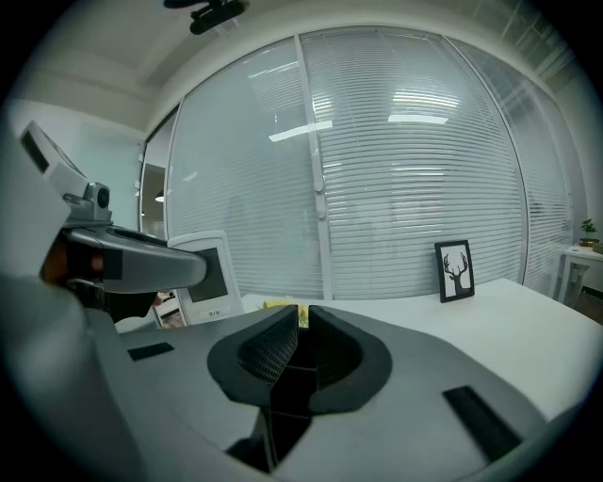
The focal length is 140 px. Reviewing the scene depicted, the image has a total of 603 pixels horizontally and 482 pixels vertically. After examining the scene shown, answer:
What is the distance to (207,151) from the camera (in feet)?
2.197

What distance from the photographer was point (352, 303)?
486 millimetres

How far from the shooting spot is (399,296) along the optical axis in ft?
1.523

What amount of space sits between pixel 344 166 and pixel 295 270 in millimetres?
454

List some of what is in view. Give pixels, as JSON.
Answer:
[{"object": "dark screen", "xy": [211, 273]}]

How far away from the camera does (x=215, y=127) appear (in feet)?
2.121

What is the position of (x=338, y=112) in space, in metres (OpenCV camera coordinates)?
(0.151, -0.523, 0.473)

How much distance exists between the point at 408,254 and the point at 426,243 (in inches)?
3.26

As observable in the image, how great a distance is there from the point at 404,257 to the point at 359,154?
417mm

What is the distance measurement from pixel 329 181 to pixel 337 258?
294 millimetres

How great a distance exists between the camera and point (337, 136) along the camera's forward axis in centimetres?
48.6

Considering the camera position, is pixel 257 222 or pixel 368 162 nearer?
pixel 368 162

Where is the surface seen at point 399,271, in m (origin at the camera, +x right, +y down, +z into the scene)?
(0.358, 0.127, 0.464)

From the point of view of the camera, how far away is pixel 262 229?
601 millimetres

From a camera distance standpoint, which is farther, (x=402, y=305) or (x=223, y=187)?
(x=223, y=187)

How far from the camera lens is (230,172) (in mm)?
629

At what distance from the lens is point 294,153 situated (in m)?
0.534
